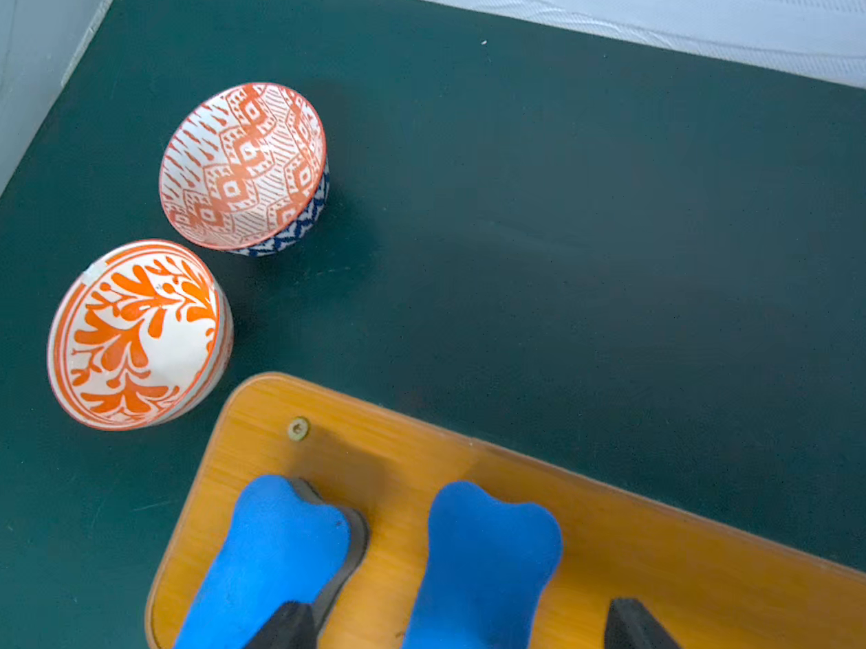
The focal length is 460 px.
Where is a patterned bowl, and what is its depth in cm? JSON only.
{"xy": [243, 175], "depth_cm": 35.1}
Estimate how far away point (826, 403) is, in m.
0.28
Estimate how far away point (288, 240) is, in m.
0.31
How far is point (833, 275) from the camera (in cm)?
29.6
